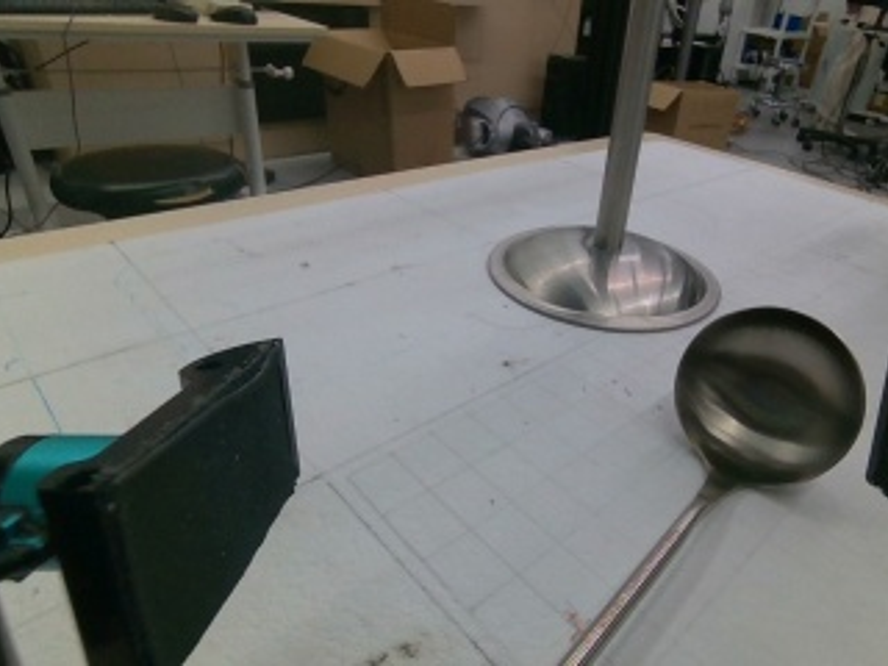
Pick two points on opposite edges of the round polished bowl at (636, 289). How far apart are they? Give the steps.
Real size ~ 14.4 cm
Edge pixels: (489, 265), (717, 294)
Apparent size = sqrt((717 - 489)**2 + (294 - 265)**2) = 230 px
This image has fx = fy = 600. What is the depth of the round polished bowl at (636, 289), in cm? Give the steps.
Depth = focal length * real size / apparent size = 600 * 14.4 / 230 = 37.6 cm
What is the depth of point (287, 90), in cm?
251.3
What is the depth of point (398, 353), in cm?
29.3
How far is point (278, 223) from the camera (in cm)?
41.6
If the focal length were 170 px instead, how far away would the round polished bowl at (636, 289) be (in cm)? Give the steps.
Depth = focal length * real size / apparent size = 170 * 14.4 / 230 = 10.6 cm
